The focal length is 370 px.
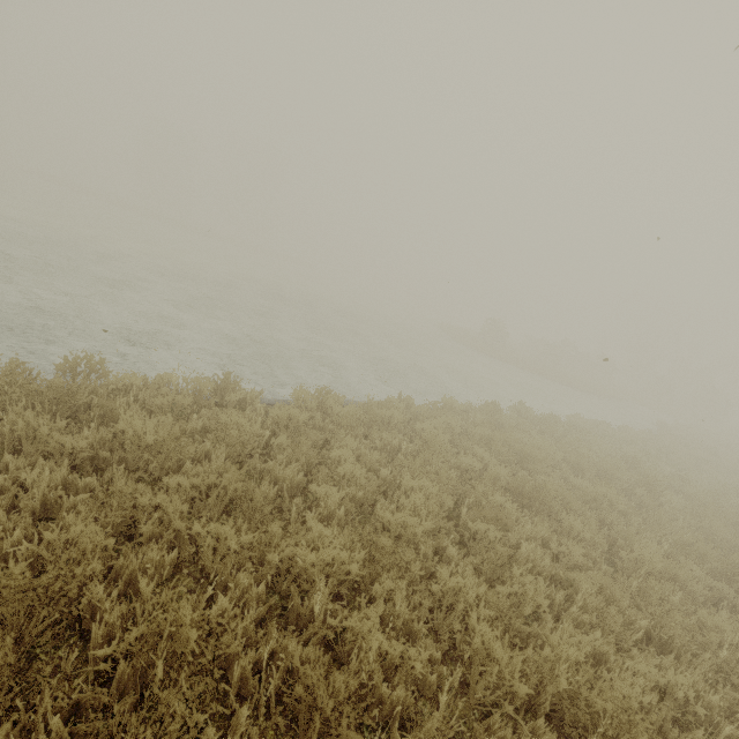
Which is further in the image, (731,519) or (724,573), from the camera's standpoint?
(731,519)

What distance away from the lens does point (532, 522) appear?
620 cm

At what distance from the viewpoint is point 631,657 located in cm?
401

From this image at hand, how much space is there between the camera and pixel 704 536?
25.3ft

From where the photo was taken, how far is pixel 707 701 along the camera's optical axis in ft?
12.1

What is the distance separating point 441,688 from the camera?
3199mm

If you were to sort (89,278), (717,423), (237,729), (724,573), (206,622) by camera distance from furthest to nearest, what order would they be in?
(717,423), (89,278), (724,573), (206,622), (237,729)

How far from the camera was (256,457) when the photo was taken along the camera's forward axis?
18.1ft

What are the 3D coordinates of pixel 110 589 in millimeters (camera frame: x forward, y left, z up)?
(2875, 2017, -1712)

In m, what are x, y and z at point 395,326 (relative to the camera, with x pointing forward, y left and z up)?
(27.11, -1.91, 3.18)

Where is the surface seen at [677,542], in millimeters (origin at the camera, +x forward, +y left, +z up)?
(6586, -5485, -3077)

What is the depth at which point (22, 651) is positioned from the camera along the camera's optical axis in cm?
248

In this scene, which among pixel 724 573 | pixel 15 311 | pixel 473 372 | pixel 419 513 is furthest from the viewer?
pixel 473 372

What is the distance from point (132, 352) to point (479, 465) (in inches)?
296

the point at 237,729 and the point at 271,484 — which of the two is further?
the point at 271,484

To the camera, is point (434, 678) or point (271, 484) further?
point (271, 484)

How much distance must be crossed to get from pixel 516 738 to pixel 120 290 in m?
14.1

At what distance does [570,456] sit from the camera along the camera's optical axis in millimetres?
9367

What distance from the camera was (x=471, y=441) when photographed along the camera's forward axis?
8.00 meters

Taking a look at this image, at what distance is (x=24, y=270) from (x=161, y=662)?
1284cm

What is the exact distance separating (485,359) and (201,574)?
25264 mm
